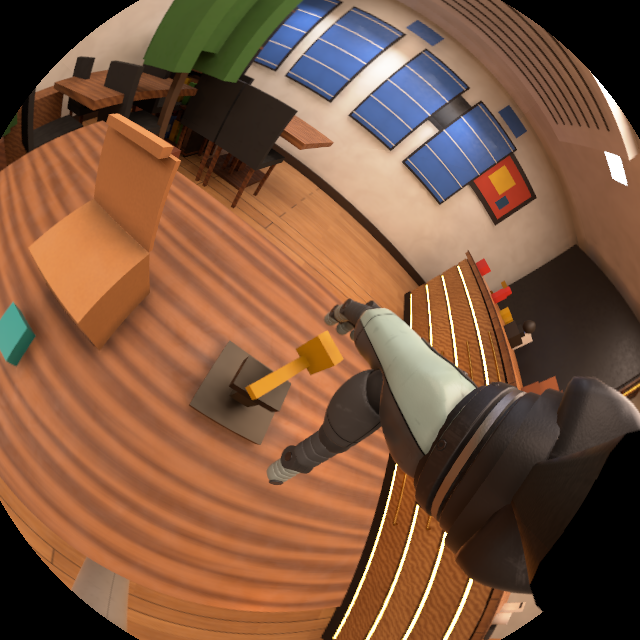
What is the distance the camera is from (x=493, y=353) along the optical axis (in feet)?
3.924

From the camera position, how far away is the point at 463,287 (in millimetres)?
1963

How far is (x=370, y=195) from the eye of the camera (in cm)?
264.5

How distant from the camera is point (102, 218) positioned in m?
0.195

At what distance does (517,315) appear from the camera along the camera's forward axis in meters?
2.223

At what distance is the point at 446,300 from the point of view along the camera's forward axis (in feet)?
6.851

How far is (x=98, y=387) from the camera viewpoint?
7.97 inches

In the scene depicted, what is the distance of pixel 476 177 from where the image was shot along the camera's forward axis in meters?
1.890

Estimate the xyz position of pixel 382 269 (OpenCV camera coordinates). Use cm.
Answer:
(80.7, -65.2, 273.3)

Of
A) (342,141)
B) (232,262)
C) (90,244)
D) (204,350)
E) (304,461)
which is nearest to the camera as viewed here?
(304,461)

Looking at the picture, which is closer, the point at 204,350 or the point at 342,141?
the point at 204,350

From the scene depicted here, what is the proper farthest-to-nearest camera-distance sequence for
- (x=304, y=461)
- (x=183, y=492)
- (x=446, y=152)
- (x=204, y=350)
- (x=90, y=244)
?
1. (x=446, y=152)
2. (x=204, y=350)
3. (x=183, y=492)
4. (x=90, y=244)
5. (x=304, y=461)

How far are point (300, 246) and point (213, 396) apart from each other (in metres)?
1.777

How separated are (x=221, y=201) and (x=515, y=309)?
3789 millimetres

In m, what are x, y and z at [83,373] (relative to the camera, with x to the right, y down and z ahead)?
(-0.361, 0.082, 0.191)

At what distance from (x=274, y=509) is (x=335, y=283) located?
1832 mm

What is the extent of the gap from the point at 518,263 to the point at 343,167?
3.031m

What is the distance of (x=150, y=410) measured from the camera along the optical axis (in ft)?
0.811

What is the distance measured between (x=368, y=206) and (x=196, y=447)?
3.195 metres

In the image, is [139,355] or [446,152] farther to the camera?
[446,152]

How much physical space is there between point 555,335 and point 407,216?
2540 mm

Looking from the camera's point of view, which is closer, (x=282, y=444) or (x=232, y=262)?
(x=282, y=444)

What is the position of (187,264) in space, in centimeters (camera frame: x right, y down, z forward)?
(-26.8, -11.2, 38.3)
